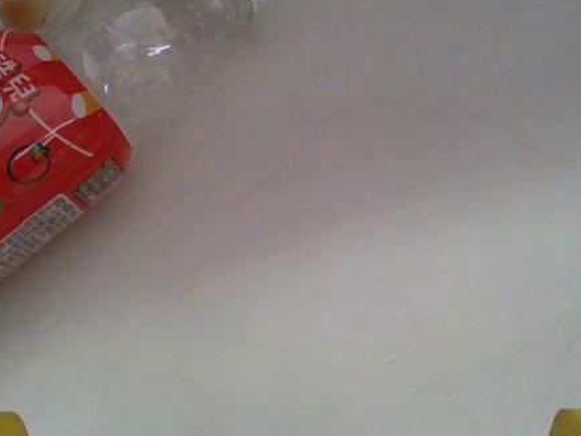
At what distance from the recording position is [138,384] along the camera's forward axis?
19.1 cm

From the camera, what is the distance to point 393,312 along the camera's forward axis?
213 mm

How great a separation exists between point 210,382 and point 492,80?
18.2 cm

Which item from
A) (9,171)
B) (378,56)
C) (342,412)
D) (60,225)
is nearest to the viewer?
(9,171)

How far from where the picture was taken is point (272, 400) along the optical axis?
0.198 metres

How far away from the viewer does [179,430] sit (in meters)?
0.190

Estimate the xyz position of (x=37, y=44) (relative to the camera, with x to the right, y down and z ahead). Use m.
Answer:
(-0.075, -0.051, 0.154)

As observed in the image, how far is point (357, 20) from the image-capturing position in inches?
9.36

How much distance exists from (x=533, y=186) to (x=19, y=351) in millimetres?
224

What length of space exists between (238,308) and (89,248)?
0.203 ft

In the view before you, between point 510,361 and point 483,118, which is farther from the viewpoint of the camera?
point 483,118

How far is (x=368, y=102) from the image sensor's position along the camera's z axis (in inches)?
9.07

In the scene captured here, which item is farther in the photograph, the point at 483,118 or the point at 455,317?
the point at 483,118

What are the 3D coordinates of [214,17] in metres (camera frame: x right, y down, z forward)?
(-0.027, -0.070, 0.186)

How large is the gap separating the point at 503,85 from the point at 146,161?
0.536 ft

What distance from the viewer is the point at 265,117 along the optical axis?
221mm

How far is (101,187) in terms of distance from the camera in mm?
171
